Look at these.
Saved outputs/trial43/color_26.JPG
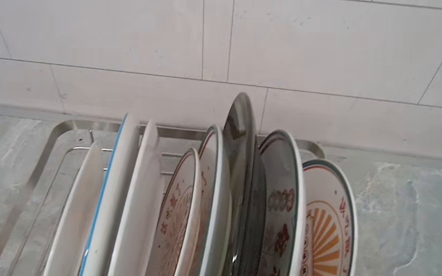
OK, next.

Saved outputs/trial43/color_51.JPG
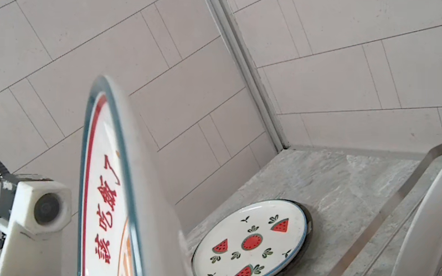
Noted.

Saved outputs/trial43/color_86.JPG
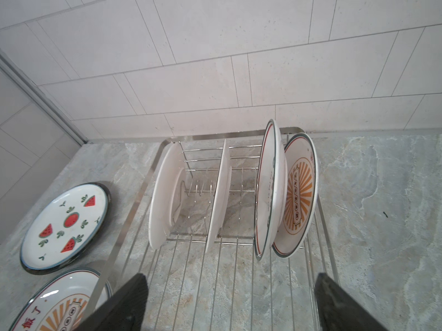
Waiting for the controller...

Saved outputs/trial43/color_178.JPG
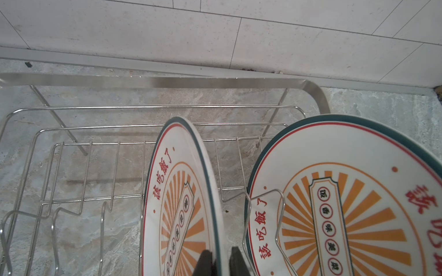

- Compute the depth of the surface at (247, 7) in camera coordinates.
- 28.3 centimeters
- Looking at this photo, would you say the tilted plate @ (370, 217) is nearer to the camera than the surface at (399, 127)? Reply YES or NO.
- YES
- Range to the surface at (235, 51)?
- 34.4 centimeters
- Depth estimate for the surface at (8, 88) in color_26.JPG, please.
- 58.4 centimeters
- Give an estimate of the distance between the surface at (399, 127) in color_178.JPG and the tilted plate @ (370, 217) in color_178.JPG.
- 31.1 centimeters
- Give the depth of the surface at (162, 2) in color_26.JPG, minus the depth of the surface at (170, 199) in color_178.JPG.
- 30.5 centimeters
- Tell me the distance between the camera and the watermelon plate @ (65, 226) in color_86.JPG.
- 46.5 centimeters
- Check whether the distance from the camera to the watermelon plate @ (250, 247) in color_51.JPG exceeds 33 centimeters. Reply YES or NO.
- YES
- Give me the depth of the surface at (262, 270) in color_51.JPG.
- 56.4 centimeters
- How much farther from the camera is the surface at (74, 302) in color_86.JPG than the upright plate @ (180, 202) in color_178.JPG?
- 19.9 centimeters
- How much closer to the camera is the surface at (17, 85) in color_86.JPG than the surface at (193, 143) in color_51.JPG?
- 29.0 centimeters
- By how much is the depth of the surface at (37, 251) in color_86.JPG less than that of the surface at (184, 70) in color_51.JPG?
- 43.5 centimeters
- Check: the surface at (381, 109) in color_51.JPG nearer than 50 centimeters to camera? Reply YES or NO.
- NO
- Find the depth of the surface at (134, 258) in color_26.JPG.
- 22.9 centimeters
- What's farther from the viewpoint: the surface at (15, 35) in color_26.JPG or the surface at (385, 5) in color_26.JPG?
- the surface at (15, 35) in color_26.JPG
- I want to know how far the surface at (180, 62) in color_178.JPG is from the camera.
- 35.7 centimeters
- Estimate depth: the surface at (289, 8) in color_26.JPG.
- 46.1 centimeters
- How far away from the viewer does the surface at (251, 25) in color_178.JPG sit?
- 30.4 centimeters
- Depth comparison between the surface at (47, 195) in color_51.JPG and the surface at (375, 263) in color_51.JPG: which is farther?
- the surface at (375, 263) in color_51.JPG
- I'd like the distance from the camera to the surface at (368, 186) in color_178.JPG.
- 13.6 centimeters
